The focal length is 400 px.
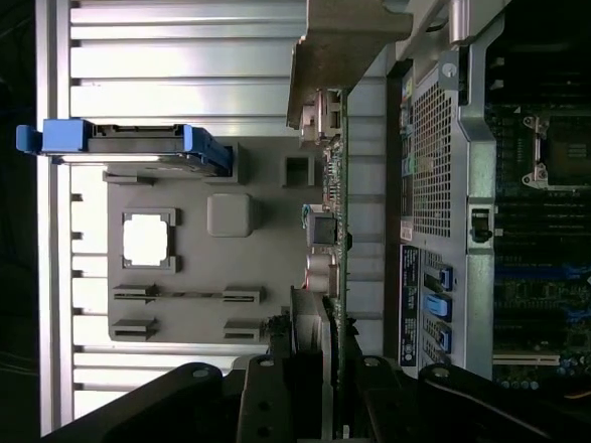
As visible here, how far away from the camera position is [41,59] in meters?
0.41

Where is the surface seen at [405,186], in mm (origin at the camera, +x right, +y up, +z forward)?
(103, 33, 372)

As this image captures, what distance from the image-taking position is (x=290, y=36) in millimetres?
397

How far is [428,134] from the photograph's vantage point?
30.7cm

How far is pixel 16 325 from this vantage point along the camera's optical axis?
51.32 inches

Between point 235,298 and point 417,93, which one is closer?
point 417,93

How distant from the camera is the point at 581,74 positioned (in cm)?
37.3

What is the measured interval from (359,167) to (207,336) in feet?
0.76

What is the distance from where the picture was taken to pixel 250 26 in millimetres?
398

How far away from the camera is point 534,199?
1.242 feet

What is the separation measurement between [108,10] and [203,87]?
0.427ft

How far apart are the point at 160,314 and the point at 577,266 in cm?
41.3

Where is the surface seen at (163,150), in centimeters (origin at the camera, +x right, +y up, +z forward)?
(-8.4, 4.5, 25.0)

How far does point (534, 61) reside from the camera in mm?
372

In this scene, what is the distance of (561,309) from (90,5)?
56.5 centimetres

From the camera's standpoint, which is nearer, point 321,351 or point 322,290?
point 321,351

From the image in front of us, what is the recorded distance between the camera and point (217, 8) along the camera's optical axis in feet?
1.31

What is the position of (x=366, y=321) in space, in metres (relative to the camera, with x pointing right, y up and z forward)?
(0.073, -0.102, 0.406)

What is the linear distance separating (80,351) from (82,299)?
2.27 inches

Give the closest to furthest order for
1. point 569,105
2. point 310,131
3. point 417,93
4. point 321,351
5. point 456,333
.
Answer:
point 321,351 < point 310,131 < point 456,333 < point 417,93 < point 569,105

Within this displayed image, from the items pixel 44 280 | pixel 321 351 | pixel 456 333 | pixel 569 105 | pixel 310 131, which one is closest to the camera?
pixel 321 351

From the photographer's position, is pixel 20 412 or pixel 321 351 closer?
pixel 321 351

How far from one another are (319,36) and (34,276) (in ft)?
4.92
